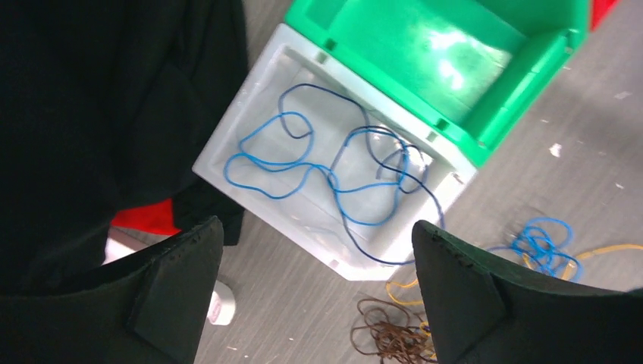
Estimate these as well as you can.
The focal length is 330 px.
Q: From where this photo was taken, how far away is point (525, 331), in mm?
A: I'd estimate 66 millimeters.
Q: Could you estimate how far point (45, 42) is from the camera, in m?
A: Roughly 0.164 meters.
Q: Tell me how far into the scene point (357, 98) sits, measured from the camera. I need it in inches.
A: 9.1 inches, roughly.
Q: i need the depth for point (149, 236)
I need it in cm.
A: Point (149, 236) sits about 33.4 centimeters away.
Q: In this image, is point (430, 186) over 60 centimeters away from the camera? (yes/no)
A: no
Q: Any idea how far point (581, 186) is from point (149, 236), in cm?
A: I'd say 41.0 centimeters.
